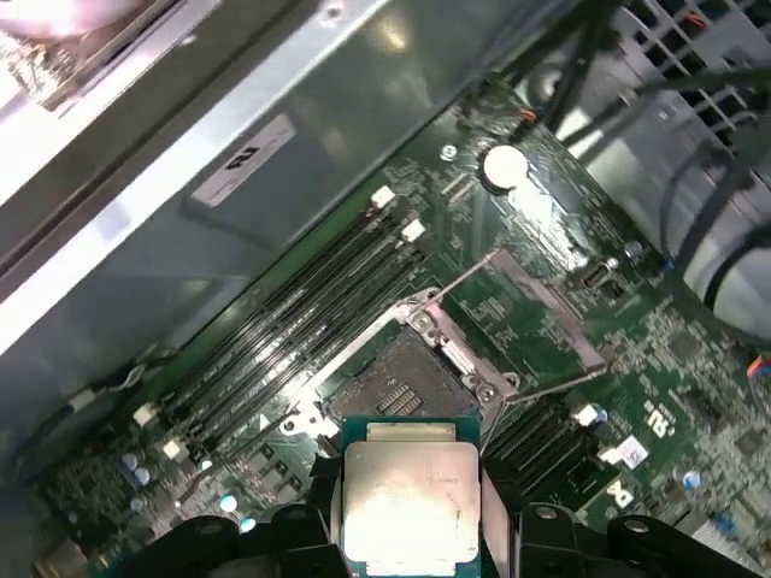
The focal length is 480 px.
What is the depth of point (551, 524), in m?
0.103
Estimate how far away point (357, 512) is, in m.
0.149
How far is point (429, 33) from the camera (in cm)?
12.5
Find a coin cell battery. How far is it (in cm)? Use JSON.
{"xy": [506, 163], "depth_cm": 22.6}
